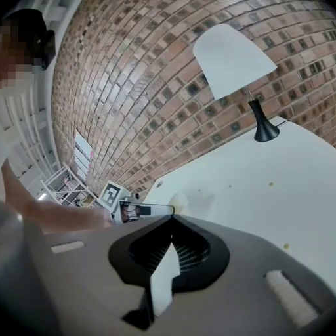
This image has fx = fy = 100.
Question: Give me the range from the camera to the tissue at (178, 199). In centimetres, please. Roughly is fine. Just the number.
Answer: 23

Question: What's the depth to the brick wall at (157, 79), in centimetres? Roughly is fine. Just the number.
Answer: 36

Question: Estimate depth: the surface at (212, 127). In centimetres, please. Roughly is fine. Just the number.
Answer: 41

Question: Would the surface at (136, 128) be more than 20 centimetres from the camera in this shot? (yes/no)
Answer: yes

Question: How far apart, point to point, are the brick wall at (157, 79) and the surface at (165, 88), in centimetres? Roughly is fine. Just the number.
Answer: 6

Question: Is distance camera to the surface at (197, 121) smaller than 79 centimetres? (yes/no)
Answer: yes

